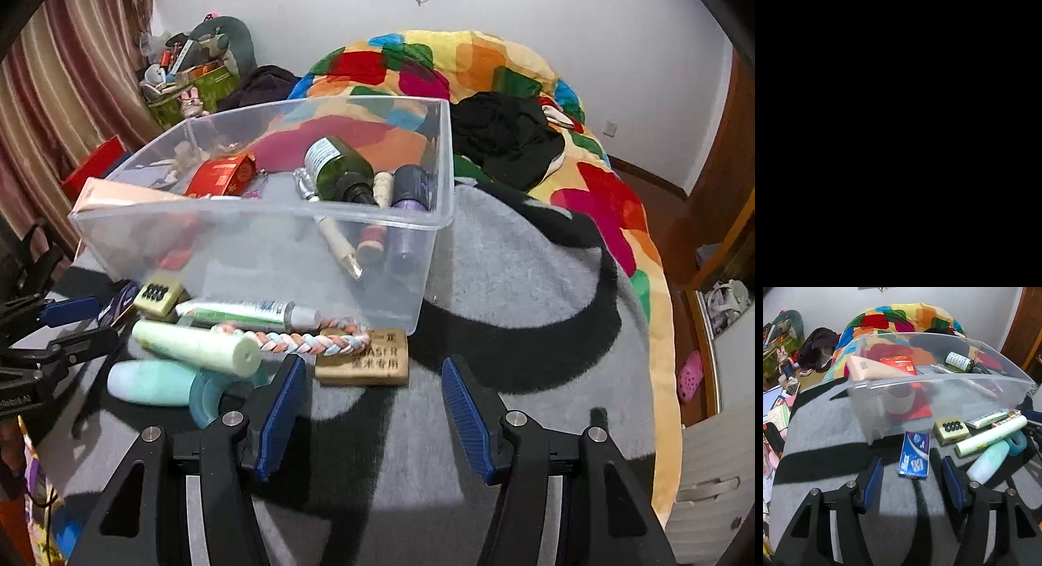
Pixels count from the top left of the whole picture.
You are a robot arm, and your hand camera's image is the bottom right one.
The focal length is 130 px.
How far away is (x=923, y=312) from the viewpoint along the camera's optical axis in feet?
1.911

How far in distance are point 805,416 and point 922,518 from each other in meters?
0.206

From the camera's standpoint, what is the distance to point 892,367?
12.0 centimetres

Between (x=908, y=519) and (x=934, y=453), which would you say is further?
(x=934, y=453)

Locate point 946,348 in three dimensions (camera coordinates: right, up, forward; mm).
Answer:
(84, 156, 219)

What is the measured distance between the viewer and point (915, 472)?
0.114m

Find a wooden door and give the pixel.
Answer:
[1029,328]

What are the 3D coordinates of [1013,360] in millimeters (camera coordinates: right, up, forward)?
(1785, 1098, 1372)

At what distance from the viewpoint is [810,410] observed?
16.9cm

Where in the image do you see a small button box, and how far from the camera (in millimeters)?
(951, 430), 133 millimeters

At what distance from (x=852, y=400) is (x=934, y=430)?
0.312 feet

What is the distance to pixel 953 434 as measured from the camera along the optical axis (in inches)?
5.10

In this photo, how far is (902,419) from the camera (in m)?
0.126

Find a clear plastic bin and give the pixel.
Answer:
[934,383]

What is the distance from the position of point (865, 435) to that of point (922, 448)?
0.193 feet

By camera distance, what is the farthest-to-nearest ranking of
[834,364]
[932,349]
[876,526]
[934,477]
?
[834,364]
[932,349]
[934,477]
[876,526]

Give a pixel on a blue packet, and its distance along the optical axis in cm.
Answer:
(914, 454), 12.5 cm

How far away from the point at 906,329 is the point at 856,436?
729 millimetres

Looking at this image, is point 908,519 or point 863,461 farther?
point 863,461

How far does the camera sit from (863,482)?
81 millimetres

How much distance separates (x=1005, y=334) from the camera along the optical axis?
1305 mm
